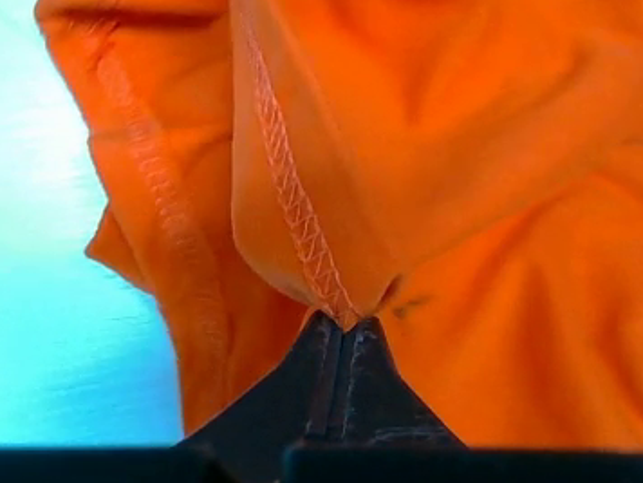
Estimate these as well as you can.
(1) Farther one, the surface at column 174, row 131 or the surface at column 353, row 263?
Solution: It's the surface at column 174, row 131.
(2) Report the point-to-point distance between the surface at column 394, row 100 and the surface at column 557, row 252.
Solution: They're about 7.5 centimetres apart.
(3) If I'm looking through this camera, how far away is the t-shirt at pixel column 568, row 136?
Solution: I'd say 21.7 centimetres.
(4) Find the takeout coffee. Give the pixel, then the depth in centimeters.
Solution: I can't answer that: there isn't a takeout coffee in the photo.
